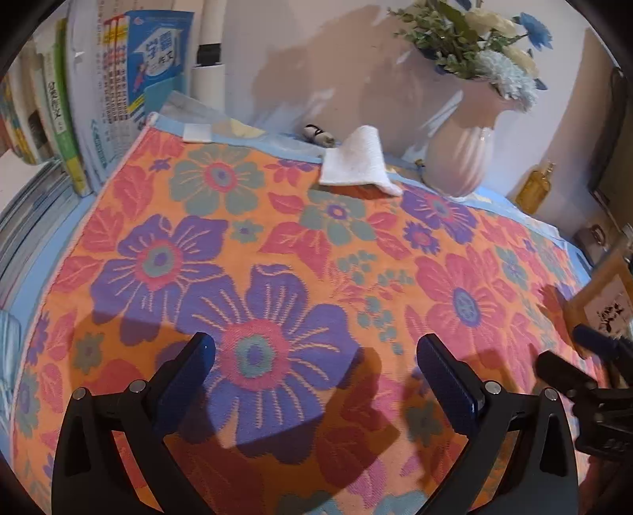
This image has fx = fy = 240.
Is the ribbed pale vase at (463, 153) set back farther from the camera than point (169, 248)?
yes
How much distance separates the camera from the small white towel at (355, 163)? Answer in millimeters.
230 mm
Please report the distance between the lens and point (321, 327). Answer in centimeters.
13.9 cm
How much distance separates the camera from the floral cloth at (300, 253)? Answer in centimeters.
17.2 cm
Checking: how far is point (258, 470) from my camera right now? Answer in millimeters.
82 mm
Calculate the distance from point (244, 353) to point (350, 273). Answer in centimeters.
8.9 cm
